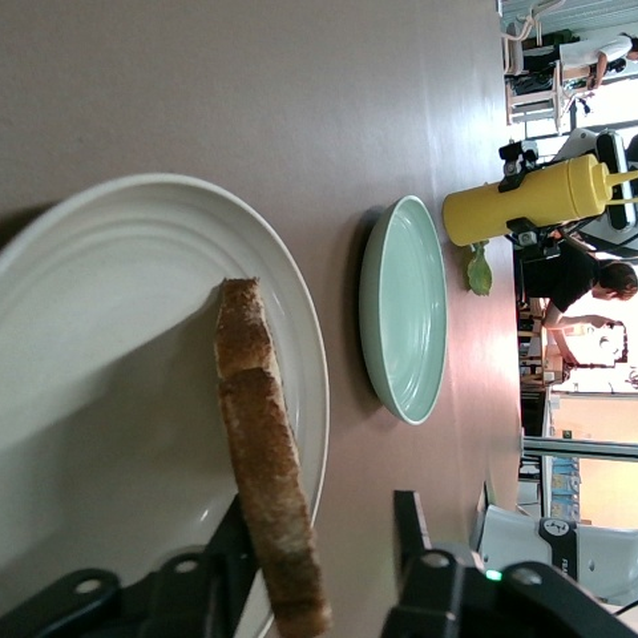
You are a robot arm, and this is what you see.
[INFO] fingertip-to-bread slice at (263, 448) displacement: left: 15 millimetres; up: 33 millimetres; back: 28 millimetres
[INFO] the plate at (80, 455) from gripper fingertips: 85 millimetres
